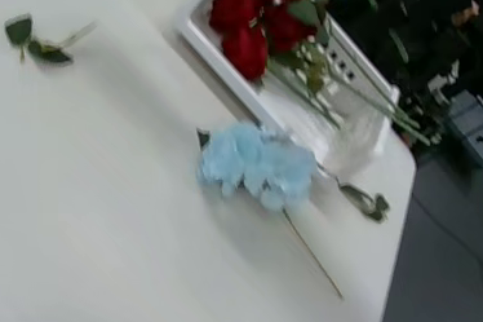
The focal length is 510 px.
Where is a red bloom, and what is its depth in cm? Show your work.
Location: (248, 51)
Opposite edges: (244, 29), (244, 76)
Size in pixels = 76 - 29 = 47 px
Physical size ≈ 7.3 cm
Depth = focal length · physical size / size in pixels = 510 · 7.3 / 47 = 79.2 cm
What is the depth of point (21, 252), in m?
0.457
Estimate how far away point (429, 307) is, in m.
2.292
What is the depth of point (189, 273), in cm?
56.5
